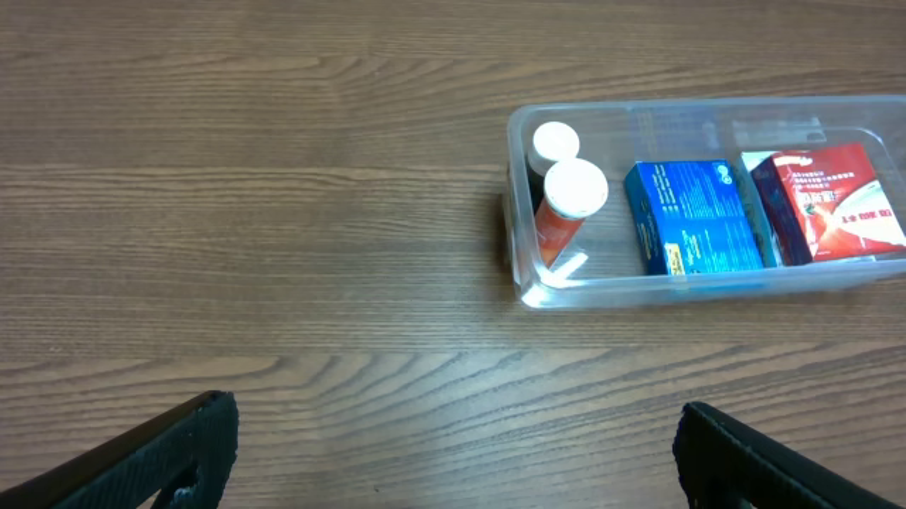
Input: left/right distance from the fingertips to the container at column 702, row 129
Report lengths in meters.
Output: 0.191 meters to the right, roughly.
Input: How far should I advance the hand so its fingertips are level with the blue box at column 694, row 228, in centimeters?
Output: The blue box at column 694, row 228: 26.4 centimeters.
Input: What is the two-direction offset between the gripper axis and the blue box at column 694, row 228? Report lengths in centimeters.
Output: It's 18.9 centimeters to the right and 6.7 centimeters down.
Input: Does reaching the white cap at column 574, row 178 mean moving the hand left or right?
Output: Right.
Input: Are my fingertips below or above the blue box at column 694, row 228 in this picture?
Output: The fingertips appear below the blue box at column 694, row 228 in the picture.
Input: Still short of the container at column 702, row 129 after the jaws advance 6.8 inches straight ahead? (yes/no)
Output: yes
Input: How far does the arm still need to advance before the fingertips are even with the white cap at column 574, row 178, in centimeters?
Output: 17.2 centimeters forward.
